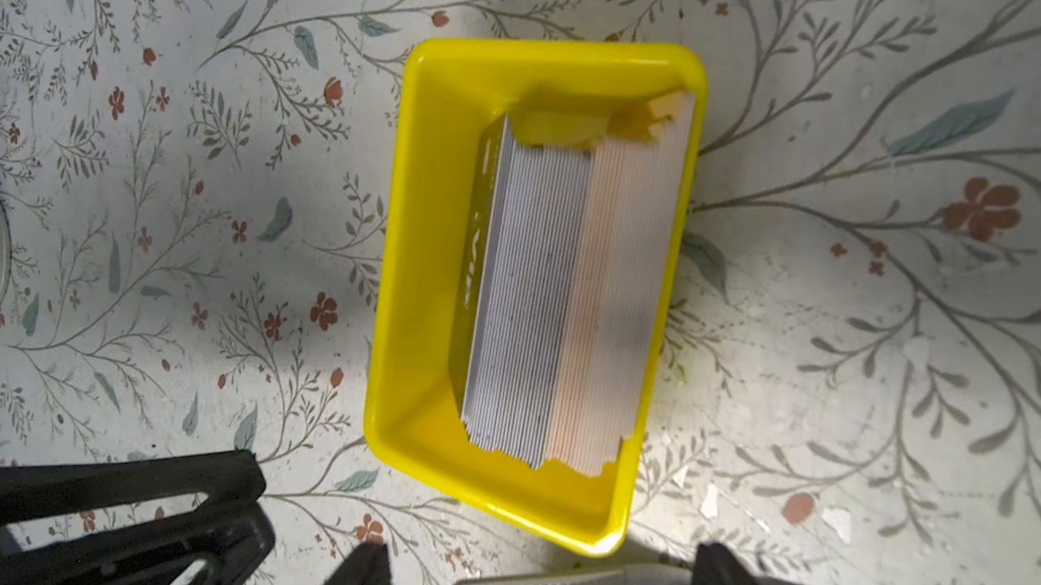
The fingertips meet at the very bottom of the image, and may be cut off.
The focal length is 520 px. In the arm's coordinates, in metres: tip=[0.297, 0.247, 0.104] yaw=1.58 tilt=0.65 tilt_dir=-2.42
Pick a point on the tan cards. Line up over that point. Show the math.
Tan cards: pixel (618, 287)
Going straight down, the gripper lands at: (624, 472)
Error right in the picture ≈ 0.000 m
Error up in the picture ≈ 0.047 m
Picture right, in the arm's axes = (cos(yaw), sin(yaw)) = (cos(1.58), sin(1.58)) = (-0.009, 1.000)
Picture up, in the arm's axes = (-sin(yaw), cos(yaw)) = (-1.000, -0.009)
Move = error right · picture right + error up · picture up = 0.000 · (-0.009, 1.000) + 0.047 · (-1.000, -0.009) = (-0.047, 0.000) m
Target = tip + move = (0.297, 0.247) + (-0.047, 0.000) = (0.250, 0.247) m
Distance to move = √((-0.047)² + 0.000²) = 0.047 m
Lined up before the move (within 0.02 m)? 0.047 ≥ 0.02, so no
